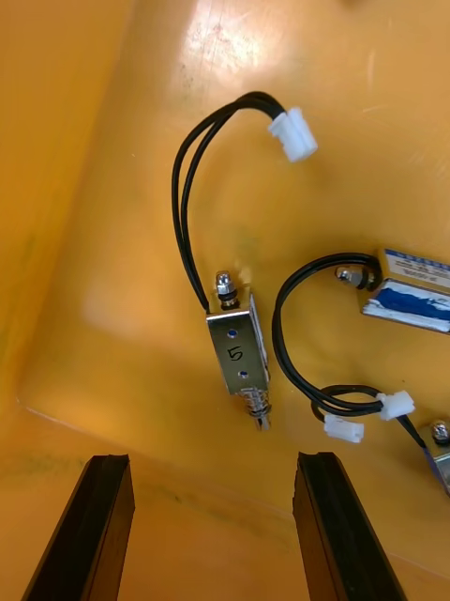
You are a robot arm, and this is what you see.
[request] So how far away from us is the point at (386,222) in this picture? Reply in plain English.
[reply] The picture puts the point at (386,222) at a depth of 107 mm.
[request] does the looped black lead at (188,189) exceed 40 mm in distance from the camera
Write 1 for yes and 0 for no.
[reply] 1
[request] Using depth, how far is the point at (386,222) from the looped black lead at (188,189)? Reply in plain English.
[reply] The point at (386,222) and the looped black lead at (188,189) are 58 mm apart.
[request] Would you say the point at (198,206) lies more than 50 mm from where the camera is? Write 1 for yes and 0 for no.
[reply] 1
[request] What's the 3D distance the point at (198,206) to the point at (362,117)? Reply in plain English.
[reply] In the real scene, the point at (198,206) and the point at (362,117) are separated by 50 mm, point to point.
